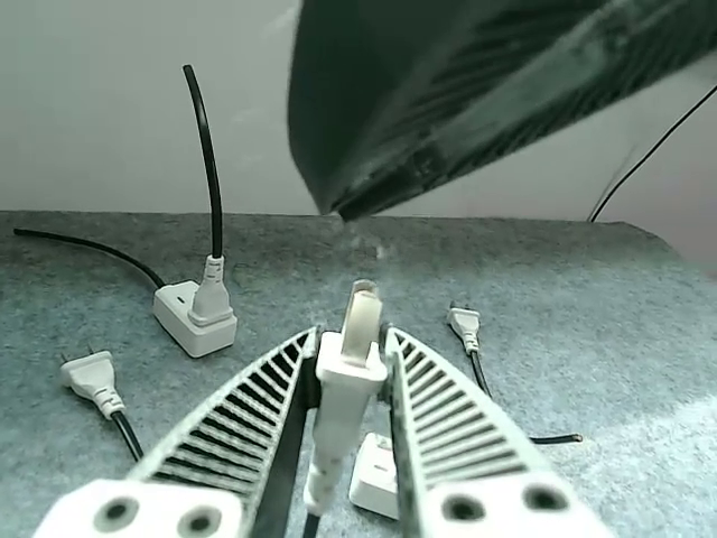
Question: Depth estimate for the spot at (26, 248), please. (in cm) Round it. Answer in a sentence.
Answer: The distance between the lens and the spot at (26, 248) is 34 centimetres.

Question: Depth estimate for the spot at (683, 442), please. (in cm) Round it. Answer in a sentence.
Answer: The distance between the lens and the spot at (683, 442) is 33 centimetres.

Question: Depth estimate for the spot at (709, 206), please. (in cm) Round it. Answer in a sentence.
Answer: The distance between the lens and the spot at (709, 206) is 77 centimetres.

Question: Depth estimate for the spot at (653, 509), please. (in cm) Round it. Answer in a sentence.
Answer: The distance between the lens and the spot at (653, 509) is 28 centimetres.

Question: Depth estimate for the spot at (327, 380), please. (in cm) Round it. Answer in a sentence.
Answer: The distance between the lens and the spot at (327, 380) is 11 centimetres.

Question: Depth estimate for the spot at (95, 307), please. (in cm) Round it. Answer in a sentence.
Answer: The distance between the lens and the spot at (95, 307) is 31 centimetres.

